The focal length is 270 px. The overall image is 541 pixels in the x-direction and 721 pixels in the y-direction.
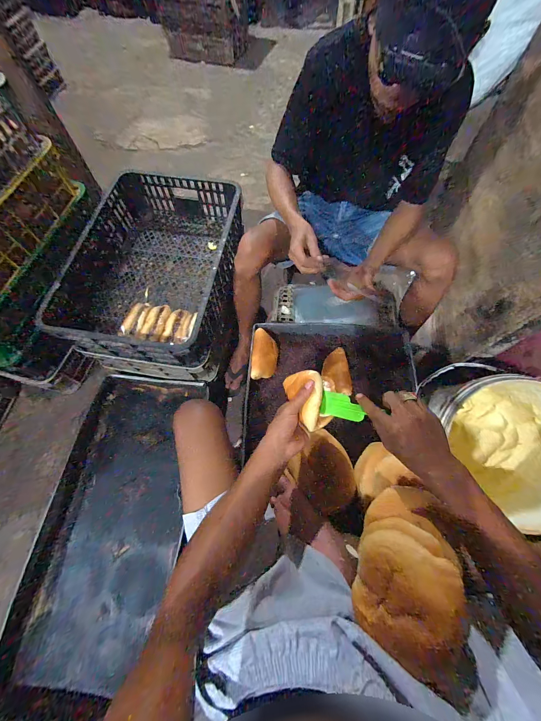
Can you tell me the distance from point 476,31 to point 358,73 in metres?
0.257

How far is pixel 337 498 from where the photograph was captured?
1.814ft

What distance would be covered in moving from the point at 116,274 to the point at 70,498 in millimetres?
711

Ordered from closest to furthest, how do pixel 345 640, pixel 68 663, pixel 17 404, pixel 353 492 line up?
pixel 345 640 → pixel 353 492 → pixel 68 663 → pixel 17 404

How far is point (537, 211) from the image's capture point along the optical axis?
652mm

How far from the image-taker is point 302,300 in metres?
0.875

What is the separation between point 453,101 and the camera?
1.920 feet

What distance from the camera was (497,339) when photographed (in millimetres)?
717

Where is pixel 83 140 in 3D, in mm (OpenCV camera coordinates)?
(-1180, -1388, 1680)

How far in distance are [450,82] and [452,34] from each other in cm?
7.0

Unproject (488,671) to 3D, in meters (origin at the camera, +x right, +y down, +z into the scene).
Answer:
(0.297, 0.423, 0.362)

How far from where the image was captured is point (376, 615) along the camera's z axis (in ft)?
1.216

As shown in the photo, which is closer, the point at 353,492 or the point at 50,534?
the point at 353,492

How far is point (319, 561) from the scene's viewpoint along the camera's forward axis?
1.488 ft

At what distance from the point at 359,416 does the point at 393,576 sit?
0.217 m

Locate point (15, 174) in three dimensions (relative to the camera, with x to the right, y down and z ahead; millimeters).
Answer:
(-654, -477, 683)

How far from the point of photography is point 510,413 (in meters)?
0.699

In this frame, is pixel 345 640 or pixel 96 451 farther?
pixel 96 451

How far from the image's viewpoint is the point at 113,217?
0.907 meters

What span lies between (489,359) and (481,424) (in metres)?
0.191

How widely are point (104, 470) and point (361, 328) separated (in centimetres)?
92.8

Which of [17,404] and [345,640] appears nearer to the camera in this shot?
[345,640]

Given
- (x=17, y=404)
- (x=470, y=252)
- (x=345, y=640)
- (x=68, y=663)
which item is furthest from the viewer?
(x=17, y=404)
